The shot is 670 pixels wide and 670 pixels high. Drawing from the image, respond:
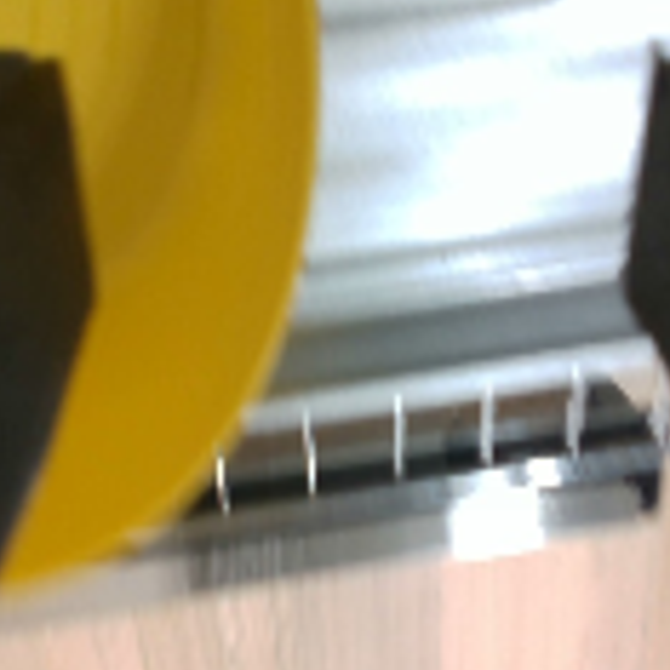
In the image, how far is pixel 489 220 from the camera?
14.4 centimetres

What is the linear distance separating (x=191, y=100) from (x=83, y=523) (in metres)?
0.056

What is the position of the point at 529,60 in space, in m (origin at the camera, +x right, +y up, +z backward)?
(0.036, 0.038, -0.132)

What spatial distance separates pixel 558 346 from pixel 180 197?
0.081 m

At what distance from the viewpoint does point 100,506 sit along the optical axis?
0.110 meters

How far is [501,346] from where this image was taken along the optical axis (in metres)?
0.150

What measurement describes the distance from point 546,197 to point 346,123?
0.043 m

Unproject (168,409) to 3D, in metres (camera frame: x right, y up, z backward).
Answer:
(-0.026, -0.009, -0.113)

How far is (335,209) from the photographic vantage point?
0.139m

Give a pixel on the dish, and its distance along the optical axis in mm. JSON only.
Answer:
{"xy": [174, 231], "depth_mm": 127}

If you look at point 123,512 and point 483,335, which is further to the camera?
point 483,335

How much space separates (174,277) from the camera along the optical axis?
12.3 cm

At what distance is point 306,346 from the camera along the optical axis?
0.150m

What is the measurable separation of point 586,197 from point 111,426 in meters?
0.097

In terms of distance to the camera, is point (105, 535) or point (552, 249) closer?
point (105, 535)

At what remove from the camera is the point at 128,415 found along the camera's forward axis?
116mm

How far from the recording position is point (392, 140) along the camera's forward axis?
135mm
